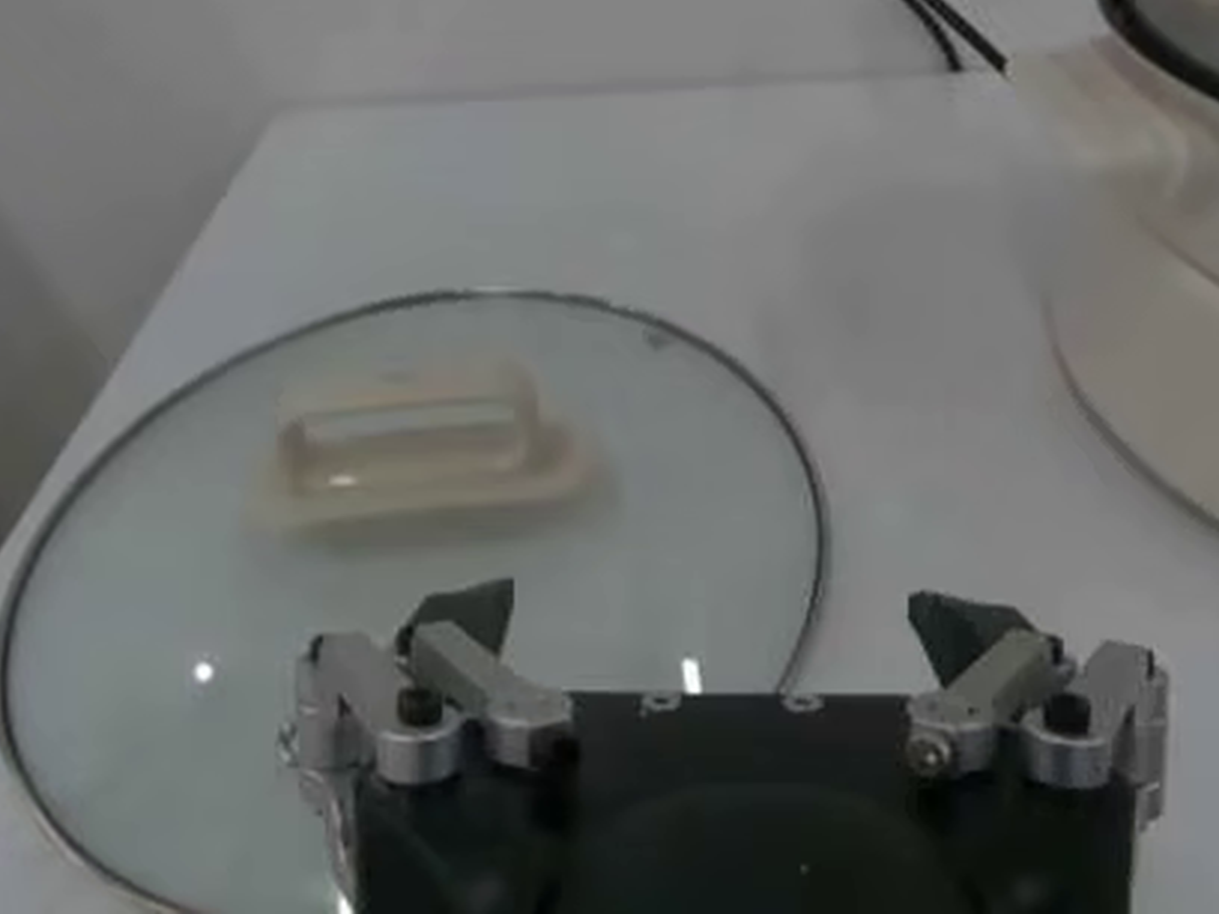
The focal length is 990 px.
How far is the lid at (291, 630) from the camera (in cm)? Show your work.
Physical size ≈ 28.4 cm
Edges: (14, 770), (766, 391)
Size in the image = √((766 − 14)² + (770 − 391)²) = 842 px
Distance = focal length × physical size / size in the image = 990 × 28.4 / 842 = 33.4 cm
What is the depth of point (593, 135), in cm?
60.2
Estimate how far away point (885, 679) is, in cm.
30.9
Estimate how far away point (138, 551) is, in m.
0.35
